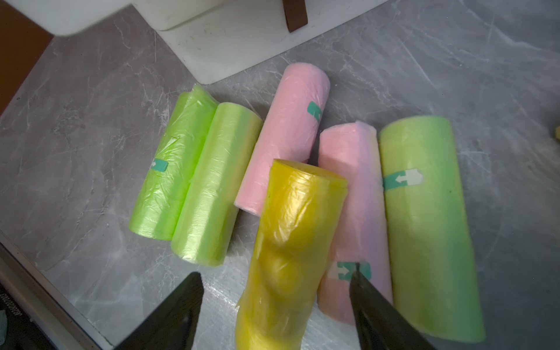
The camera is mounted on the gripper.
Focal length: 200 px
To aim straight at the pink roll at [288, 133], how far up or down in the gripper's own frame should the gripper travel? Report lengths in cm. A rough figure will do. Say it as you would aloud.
Up by four centimetres
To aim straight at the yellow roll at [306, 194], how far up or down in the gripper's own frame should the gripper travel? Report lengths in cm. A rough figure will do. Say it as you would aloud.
Up by three centimetres
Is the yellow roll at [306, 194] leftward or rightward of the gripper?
Right
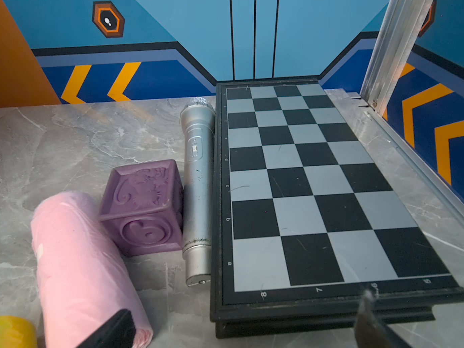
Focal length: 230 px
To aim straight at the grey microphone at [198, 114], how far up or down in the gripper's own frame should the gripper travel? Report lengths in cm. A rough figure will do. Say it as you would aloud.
Up by four centimetres
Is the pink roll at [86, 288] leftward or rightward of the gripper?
Left
